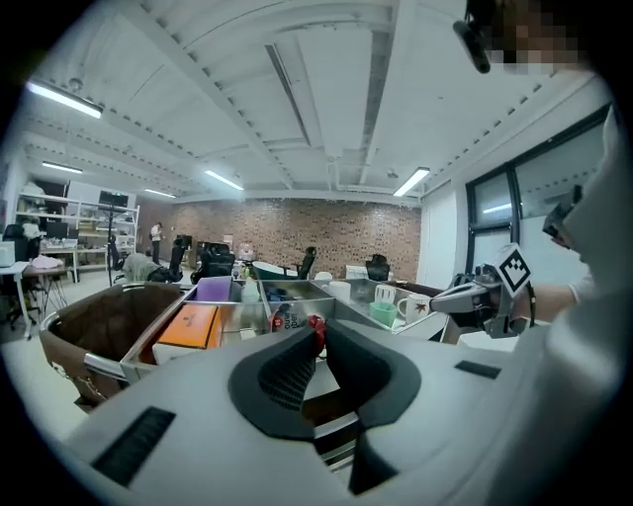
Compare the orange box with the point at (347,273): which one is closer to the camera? The orange box.
